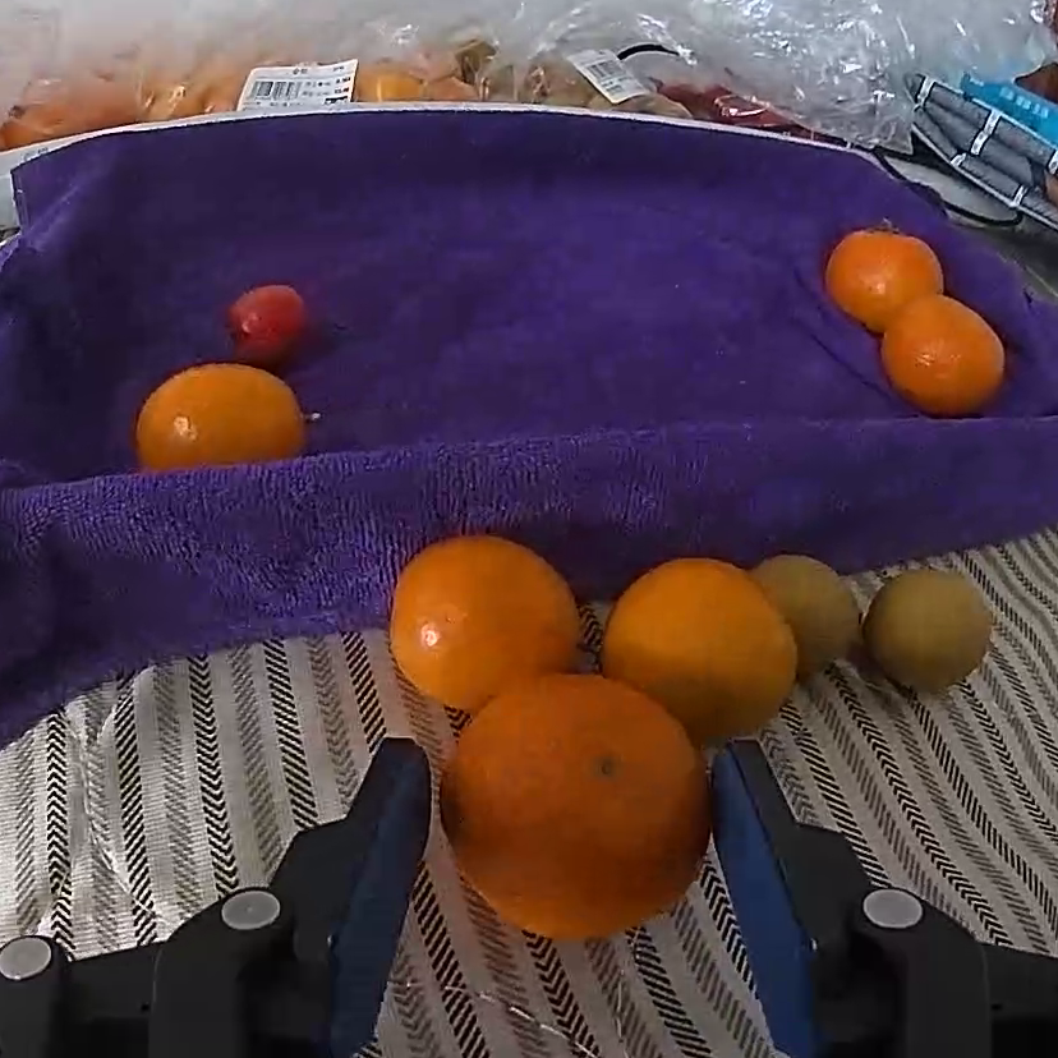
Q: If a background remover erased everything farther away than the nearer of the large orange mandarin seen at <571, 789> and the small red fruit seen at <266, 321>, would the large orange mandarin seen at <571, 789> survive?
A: yes
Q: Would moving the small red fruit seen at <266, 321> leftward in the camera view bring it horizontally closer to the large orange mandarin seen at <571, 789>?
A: no
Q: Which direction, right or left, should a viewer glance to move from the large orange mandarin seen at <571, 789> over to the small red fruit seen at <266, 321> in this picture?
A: left
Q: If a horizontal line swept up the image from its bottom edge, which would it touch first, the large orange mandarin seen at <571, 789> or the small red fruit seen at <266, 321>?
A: the large orange mandarin
